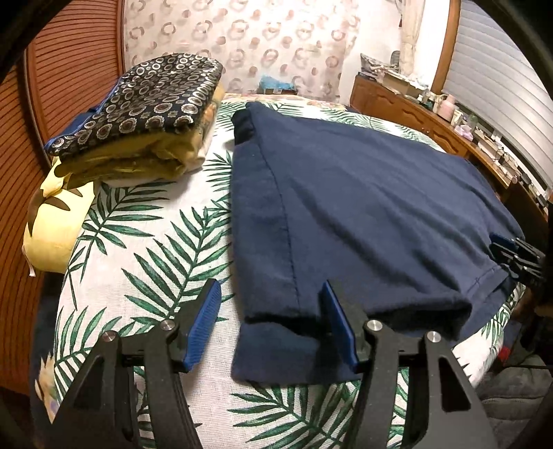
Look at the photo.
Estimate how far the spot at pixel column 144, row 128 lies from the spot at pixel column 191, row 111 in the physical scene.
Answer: about 0.040 meters
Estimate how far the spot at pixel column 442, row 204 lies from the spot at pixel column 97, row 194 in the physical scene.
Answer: about 0.394 meters
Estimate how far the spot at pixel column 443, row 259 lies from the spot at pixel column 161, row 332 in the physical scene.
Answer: about 0.205 meters
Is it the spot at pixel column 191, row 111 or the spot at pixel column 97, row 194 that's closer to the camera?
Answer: the spot at pixel column 191, row 111
